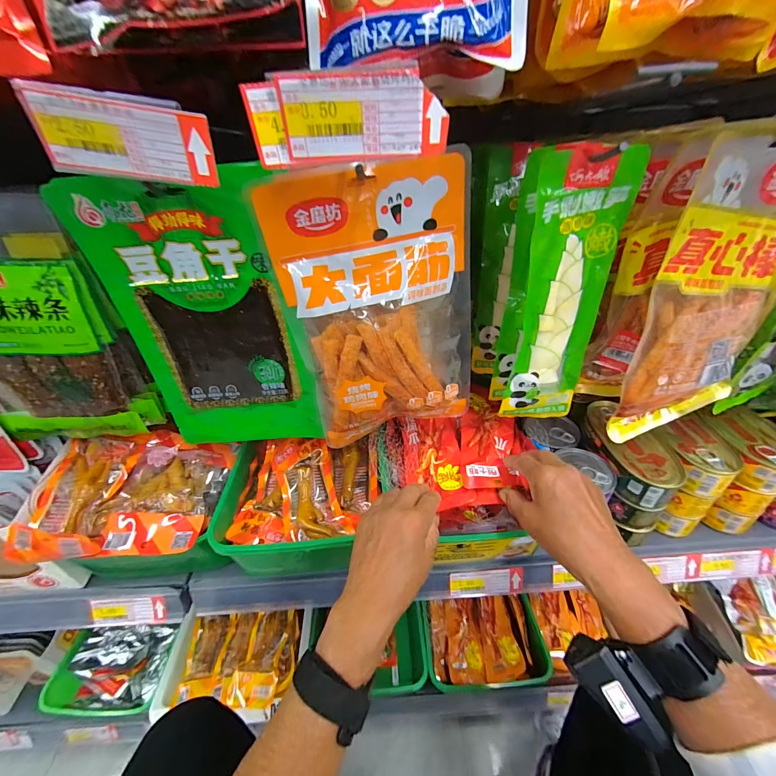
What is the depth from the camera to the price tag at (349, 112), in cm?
19.4
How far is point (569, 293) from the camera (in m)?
0.32
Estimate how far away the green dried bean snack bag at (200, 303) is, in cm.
33.0
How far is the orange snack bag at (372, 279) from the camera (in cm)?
32.1
